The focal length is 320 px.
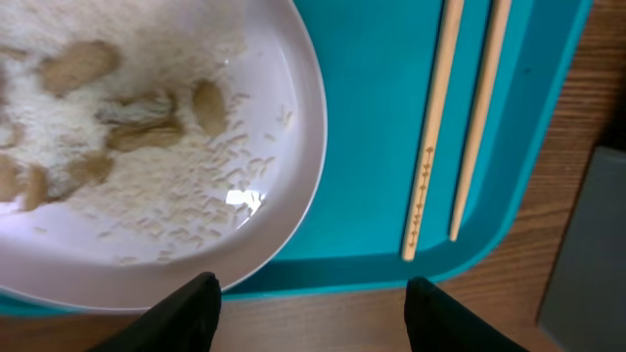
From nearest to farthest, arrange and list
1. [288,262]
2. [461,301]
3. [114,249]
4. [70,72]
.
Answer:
1. [70,72]
2. [114,249]
3. [288,262]
4. [461,301]

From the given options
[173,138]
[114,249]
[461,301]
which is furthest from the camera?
[461,301]

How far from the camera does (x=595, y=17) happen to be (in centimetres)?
15.0

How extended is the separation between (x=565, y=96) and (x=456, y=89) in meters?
0.064

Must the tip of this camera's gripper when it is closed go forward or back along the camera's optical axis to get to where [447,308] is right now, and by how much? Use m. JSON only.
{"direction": "back", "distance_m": 0.024}

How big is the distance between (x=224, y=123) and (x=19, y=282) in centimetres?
12.7

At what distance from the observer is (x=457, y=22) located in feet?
0.452

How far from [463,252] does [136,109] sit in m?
0.188

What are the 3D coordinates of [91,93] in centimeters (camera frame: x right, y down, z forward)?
(-8.1, -3.0, 11.5)

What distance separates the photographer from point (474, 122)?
6.35 inches

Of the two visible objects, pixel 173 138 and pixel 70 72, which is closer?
pixel 70 72

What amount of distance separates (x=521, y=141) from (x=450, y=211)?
0.053 m

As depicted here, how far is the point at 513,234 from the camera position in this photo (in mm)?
206

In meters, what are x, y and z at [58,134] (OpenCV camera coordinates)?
(-0.099, -0.016, 0.121)

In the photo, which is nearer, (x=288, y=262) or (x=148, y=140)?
(x=148, y=140)

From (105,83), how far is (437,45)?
0.456 ft

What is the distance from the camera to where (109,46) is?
11.6 centimetres

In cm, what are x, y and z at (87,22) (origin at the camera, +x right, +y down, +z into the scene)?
(-8.2, -5.6, 11.4)

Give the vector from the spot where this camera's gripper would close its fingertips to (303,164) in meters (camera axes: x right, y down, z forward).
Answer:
(-0.004, -0.039, 0.051)

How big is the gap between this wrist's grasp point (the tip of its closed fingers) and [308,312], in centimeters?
13.3

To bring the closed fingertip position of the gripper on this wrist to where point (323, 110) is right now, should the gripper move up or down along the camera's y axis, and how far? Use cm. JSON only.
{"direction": "up", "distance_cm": 6.1}

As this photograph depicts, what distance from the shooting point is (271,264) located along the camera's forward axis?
0.613ft

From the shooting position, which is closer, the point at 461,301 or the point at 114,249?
the point at 114,249

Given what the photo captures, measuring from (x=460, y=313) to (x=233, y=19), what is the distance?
122mm

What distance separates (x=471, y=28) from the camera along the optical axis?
14.4cm

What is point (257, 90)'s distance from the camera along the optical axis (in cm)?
13.5

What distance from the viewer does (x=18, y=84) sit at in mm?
113
